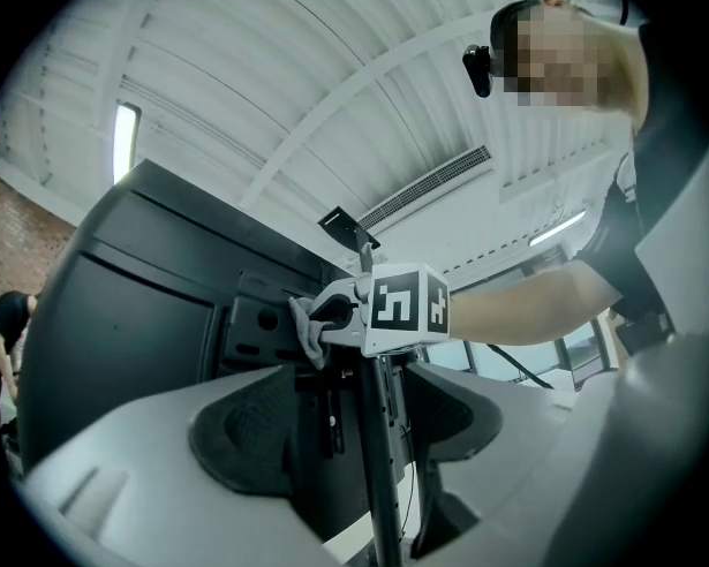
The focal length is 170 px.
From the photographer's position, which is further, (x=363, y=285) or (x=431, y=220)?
(x=431, y=220)

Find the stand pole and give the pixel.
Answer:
(381, 476)

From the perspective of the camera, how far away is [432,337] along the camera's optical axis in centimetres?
14.1

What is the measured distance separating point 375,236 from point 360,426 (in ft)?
5.814

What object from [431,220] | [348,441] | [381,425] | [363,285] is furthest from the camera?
[431,220]

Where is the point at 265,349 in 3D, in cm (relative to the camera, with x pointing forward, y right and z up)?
(19.9, -11.2, -8.5)

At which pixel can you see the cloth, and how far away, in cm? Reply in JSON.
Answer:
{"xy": [308, 338], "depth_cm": 23.3}

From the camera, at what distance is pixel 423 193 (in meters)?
1.362

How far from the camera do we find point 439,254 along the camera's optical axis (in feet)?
9.189

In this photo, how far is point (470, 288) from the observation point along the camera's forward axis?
11.232 feet

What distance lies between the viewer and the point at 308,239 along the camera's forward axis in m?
2.137

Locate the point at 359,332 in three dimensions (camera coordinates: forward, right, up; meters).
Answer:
(0.210, 0.006, -0.060)

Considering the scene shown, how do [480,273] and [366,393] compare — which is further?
[480,273]

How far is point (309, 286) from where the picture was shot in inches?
16.57

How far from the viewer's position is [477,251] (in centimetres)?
285.2

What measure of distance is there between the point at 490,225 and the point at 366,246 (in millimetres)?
2753

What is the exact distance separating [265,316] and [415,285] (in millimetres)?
198

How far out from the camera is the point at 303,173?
1371 mm

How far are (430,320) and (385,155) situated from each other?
1.657 m
